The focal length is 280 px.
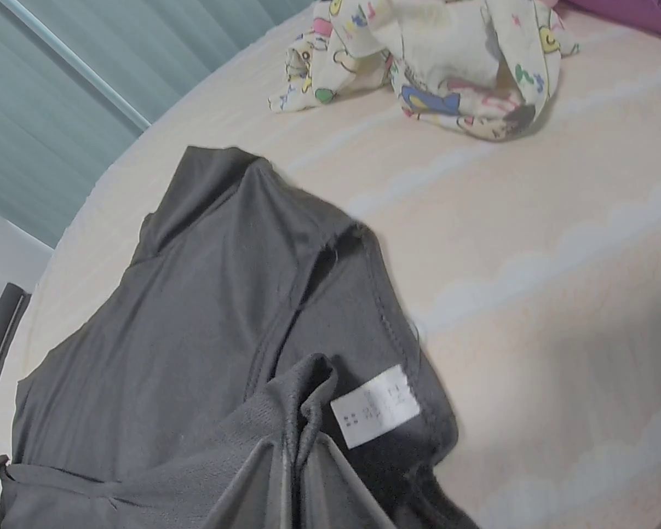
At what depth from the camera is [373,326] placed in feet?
0.398

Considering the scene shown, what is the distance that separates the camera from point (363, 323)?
4.89 inches

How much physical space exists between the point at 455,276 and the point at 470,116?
0.100 meters

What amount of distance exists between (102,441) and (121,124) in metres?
1.755

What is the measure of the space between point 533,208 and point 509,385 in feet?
0.259

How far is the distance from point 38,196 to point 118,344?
2.333 m

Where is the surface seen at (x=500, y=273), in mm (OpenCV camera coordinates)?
(71, 3, 110)

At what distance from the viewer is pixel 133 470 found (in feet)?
0.393

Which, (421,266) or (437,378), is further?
(421,266)

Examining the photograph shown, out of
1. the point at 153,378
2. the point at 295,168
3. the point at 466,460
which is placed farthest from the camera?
the point at 295,168

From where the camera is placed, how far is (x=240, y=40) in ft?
3.643

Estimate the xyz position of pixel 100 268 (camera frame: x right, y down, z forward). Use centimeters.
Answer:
(-35.7, -0.1, 35.7)

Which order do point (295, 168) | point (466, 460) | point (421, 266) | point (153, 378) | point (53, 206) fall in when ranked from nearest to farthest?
point (466, 460) → point (421, 266) → point (153, 378) → point (295, 168) → point (53, 206)

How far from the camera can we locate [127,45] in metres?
0.969

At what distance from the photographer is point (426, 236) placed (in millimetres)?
135

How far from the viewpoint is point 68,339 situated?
0.856ft

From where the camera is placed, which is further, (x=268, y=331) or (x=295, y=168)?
(x=295, y=168)

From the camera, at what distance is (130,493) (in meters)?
0.106

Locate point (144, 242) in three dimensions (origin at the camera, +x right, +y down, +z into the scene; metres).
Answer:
(-0.186, -0.025, 0.249)

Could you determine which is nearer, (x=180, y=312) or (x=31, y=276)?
(x=180, y=312)

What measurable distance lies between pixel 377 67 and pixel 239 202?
0.518ft

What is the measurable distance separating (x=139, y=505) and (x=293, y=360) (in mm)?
123

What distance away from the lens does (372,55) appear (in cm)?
19.3
